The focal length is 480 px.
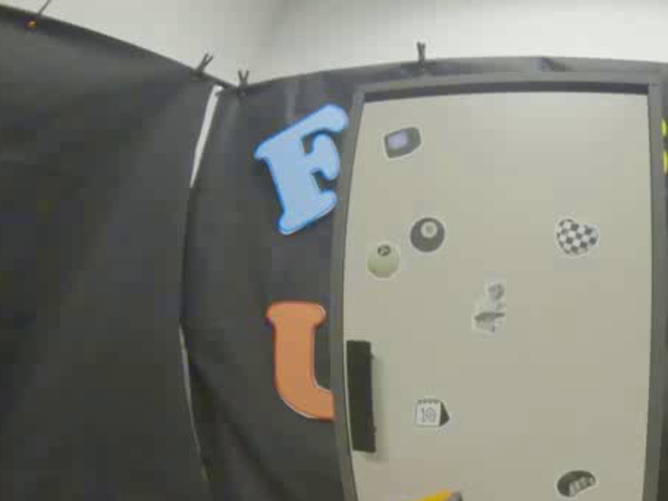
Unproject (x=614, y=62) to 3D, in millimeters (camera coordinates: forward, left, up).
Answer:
(1016, -643, 596)

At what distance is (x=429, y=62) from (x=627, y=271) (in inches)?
39.31

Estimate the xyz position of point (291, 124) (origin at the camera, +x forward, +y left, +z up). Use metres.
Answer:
(1.350, 0.151, 0.403)

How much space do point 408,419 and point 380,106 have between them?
0.453 meters

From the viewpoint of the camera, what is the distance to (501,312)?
0.497 meters

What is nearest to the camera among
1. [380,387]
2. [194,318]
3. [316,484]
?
[380,387]

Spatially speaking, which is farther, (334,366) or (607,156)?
(334,366)

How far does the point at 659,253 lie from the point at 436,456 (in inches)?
14.68

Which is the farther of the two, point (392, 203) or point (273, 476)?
point (273, 476)

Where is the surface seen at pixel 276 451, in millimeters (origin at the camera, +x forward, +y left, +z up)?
(1127, 186, -547)

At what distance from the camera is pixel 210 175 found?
139.9 cm

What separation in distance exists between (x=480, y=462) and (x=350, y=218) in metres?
0.369

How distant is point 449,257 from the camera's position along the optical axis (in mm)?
535

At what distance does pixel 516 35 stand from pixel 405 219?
107.6 centimetres

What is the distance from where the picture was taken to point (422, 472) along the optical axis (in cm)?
51.4

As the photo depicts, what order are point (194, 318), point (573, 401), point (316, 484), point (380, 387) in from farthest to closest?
1. point (194, 318)
2. point (316, 484)
3. point (380, 387)
4. point (573, 401)

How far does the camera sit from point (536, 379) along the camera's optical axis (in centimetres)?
46.6

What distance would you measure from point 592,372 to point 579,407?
48mm

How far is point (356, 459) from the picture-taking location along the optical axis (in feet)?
1.818

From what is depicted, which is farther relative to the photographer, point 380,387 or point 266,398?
point 266,398

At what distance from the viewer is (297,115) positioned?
4.439 ft

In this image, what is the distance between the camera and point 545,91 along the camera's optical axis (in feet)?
1.719

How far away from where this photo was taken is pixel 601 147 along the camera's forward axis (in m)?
0.477
